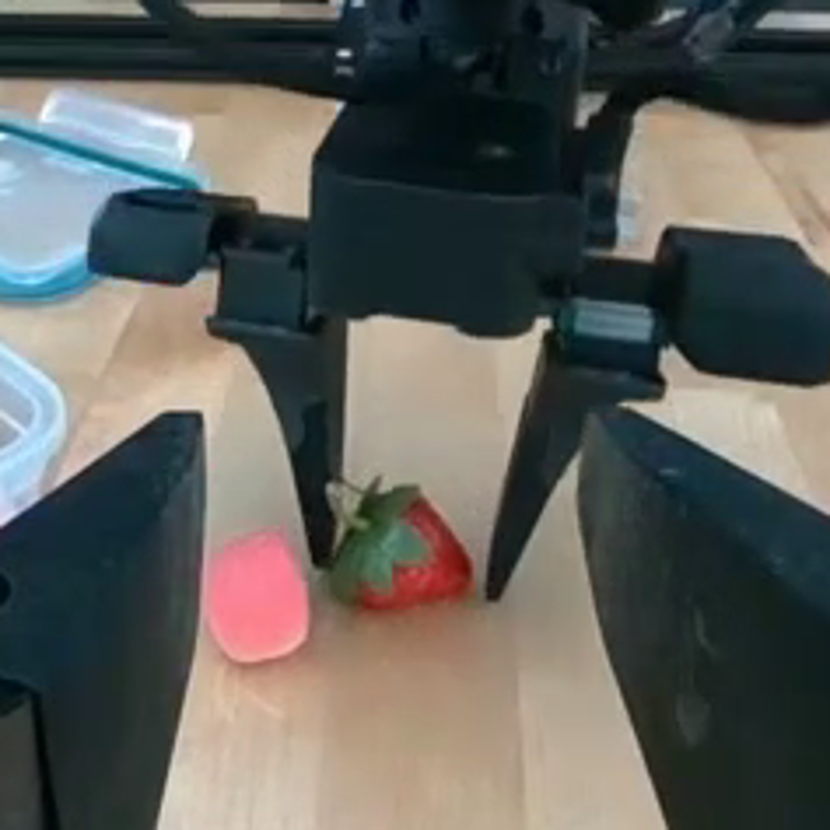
<question>Grasp planning: width of the strawberry? (Unit: centimetres) Leave out the unit.</question>
<answer>3.4</answer>
<question>The strawberry is how far from the camera? (Unit: centimetres) Leave out the unit.</question>
<answer>29.7</answer>
